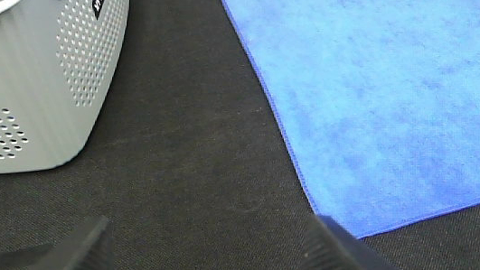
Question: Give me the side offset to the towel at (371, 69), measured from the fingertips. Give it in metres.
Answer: Probably 0.191 metres to the right.

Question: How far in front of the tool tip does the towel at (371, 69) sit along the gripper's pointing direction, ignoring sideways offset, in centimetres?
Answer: About 39.3 centimetres along the axis.

